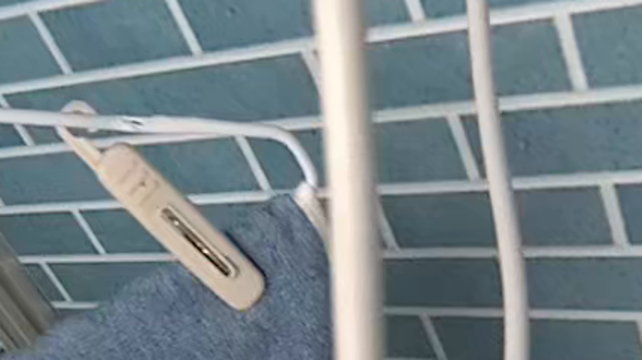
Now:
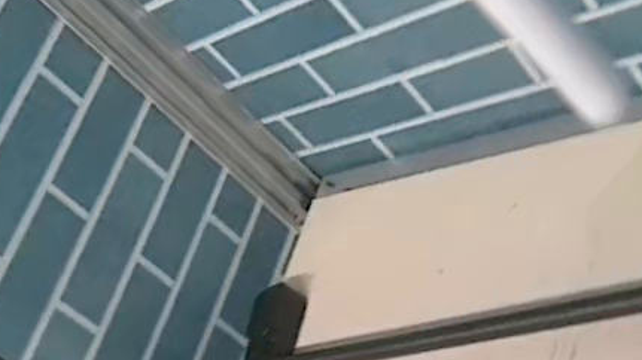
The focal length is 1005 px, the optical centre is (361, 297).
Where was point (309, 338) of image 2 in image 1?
out of view
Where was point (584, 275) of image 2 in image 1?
out of view
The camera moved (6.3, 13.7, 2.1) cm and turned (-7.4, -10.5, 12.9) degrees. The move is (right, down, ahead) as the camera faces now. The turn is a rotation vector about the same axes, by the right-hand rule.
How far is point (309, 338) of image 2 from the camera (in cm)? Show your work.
Same point in image 1: out of view, so can't triangulate
Depth by eye ≈ 68.8 cm
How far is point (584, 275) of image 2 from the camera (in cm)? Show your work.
Same point in image 1: out of view, so can't triangulate
Depth by eye ≈ 56.2 cm
